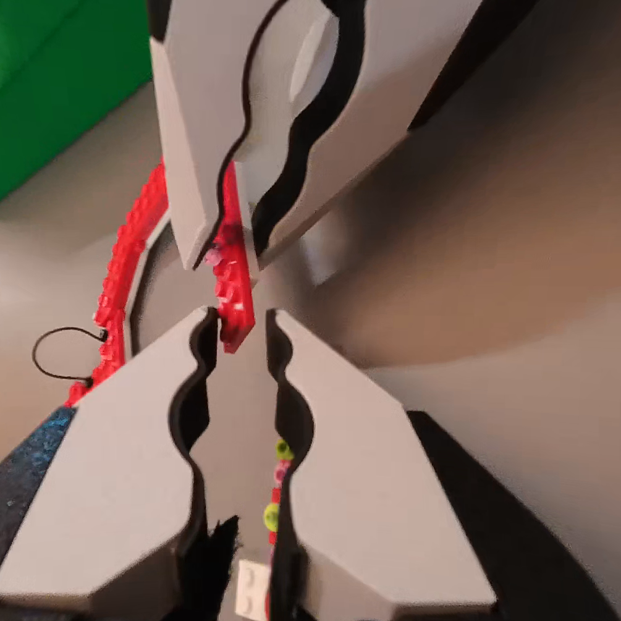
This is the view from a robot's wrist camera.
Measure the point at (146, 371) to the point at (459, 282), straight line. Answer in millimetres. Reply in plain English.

The point at (459, 282) lies at a distance from the point at (146, 371) of about 88 millimetres.

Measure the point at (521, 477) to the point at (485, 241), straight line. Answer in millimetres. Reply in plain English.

The point at (485, 241) lies at a distance from the point at (521, 477) of about 61 millimetres.

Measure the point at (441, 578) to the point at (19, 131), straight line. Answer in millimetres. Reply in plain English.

The point at (19, 131) lies at a distance from the point at (441, 578) of about 327 millimetres.

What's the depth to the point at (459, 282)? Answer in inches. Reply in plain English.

The point at (459, 282) has a depth from the camera of 5.7 inches.

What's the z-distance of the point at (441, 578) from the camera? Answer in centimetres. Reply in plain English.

The camera sees the point at (441, 578) at a depth of 6.6 centimetres.

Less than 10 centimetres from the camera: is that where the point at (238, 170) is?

No

